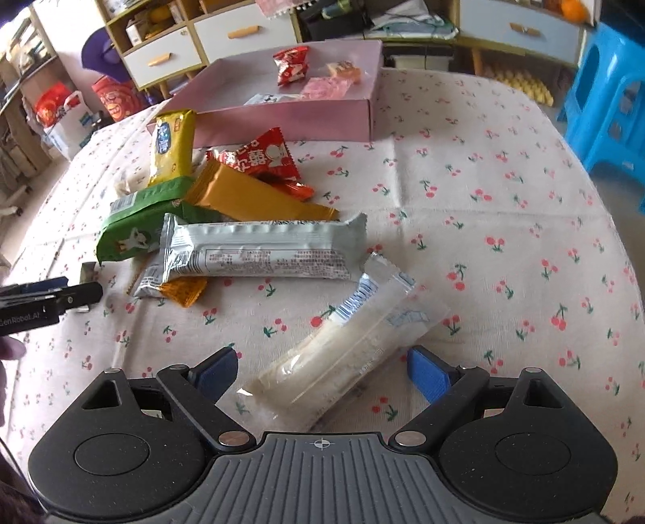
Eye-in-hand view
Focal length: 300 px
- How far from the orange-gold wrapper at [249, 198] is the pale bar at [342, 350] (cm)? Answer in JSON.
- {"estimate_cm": 12.8}
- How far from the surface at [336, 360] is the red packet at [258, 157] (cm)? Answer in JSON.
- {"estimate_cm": 17.1}
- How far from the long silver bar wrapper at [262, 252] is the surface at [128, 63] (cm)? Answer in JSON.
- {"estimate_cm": 137.6}
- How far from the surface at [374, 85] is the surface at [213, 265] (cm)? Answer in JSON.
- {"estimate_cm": 21.1}
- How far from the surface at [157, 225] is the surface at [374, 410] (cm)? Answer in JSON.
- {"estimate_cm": 19.3}
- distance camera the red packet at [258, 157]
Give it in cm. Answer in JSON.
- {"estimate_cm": 22.0}
